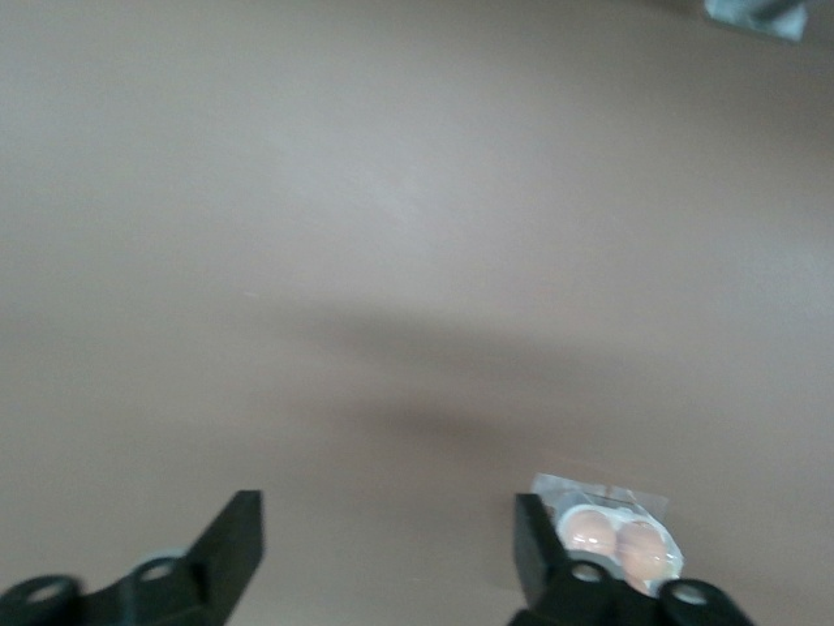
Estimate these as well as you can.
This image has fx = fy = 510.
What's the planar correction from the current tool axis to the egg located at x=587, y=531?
15.7 centimetres right; 15.1 centimetres down.
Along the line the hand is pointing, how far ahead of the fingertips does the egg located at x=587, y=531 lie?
Approximately 27.0 centimetres.
